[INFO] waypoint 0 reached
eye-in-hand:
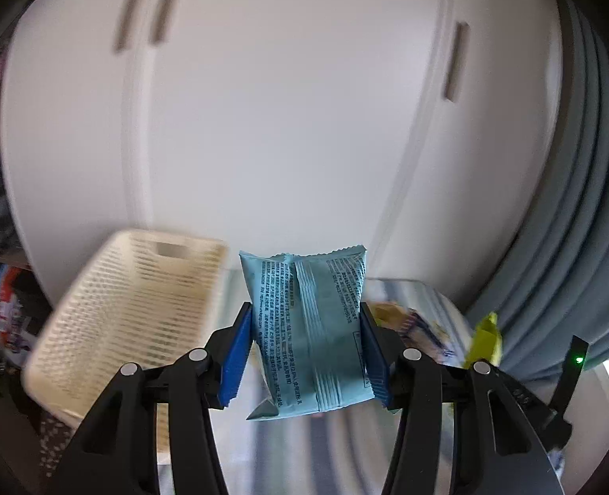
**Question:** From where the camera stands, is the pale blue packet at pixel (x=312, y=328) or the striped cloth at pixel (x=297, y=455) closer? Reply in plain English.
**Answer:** Of the pale blue packet at pixel (x=312, y=328) and the striped cloth at pixel (x=297, y=455), the one in front from the camera's view is the pale blue packet.

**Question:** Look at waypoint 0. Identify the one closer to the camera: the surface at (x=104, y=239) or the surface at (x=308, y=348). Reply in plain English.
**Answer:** In the comparison between the surface at (x=104, y=239) and the surface at (x=308, y=348), the closer to the camera is the surface at (x=308, y=348).

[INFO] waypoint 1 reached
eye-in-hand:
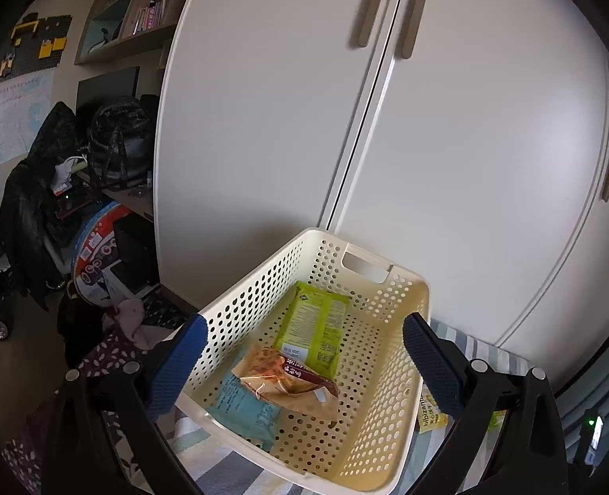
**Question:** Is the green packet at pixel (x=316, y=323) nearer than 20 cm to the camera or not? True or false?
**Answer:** False

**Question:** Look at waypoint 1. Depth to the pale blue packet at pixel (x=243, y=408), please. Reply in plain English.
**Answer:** The pale blue packet at pixel (x=243, y=408) lies at roughly 17.8 cm from the camera.

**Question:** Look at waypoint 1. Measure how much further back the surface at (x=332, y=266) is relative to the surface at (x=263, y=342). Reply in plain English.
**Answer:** The depth offset of the surface at (x=332, y=266) relative to the surface at (x=263, y=342) is 6.9 cm.

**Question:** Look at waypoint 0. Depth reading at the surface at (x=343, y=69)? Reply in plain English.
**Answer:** The distance between the lens and the surface at (x=343, y=69) is 25.6 cm.

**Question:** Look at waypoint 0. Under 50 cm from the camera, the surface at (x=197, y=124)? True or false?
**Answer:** True

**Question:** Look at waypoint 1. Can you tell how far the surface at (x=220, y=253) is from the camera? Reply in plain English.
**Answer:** The distance between the camera and the surface at (x=220, y=253) comes out to 50.9 cm.

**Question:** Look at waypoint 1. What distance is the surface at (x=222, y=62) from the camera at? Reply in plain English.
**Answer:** The camera is separated from the surface at (x=222, y=62) by 32.2 cm.

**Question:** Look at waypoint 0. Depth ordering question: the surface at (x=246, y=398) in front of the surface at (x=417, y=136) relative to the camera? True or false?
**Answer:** True

